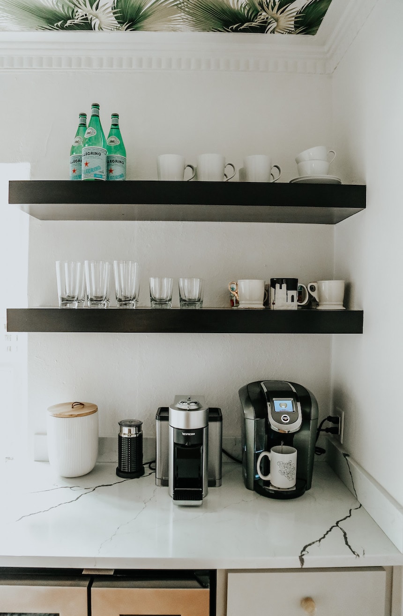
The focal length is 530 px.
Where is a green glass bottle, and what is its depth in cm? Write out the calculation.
Pixel: (94, 148)
Opposite edges: (93, 179), (94, 102)
Span in the image = sqrt((94 - 93)**2 + (179 - 102)**2) = 77 px
Physical span ~ 23.5 cm
Depth = focal length * physical span / span in the image = 530 * 23.5 / 77 = 161.8 cm
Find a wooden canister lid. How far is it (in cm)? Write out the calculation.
Pixel: (72, 409)
Opposite edges: (47, 411), (97, 407)
Span in the image = sqrt((97 - 47)**2 + (411 - 407)**2) = 50 px
Physical span ~ 16.8 cm
Depth = focal length * physical span / span in the image = 530 * 16.8 / 50 = 178.1 cm
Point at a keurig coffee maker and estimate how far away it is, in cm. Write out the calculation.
Pixel: (276, 429)
Opposite edges: (276, 381), (279, 498)
Span in the image = sqrt((279 - 276)**2 + (498 - 381)**2) = 117 px
Physical span ~ 36.7 cm
Depth = focal length * physical span / span in the image = 530 * 36.7 / 117 = 166.2 cm
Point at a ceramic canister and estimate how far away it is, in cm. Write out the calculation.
Pixel: (72, 438)
Opposite edges: (72, 476), (73, 402)
Span in the image = sqrt((73 - 72)**2 + (476 - 402)**2) = 74 px
Physical span ~ 24.3 cm
Depth = focal length * physical span / span in the image = 530 * 24.3 / 74 = 174.0 cm
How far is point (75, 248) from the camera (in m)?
1.918
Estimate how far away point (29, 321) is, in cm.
162.7
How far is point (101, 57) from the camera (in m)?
1.888
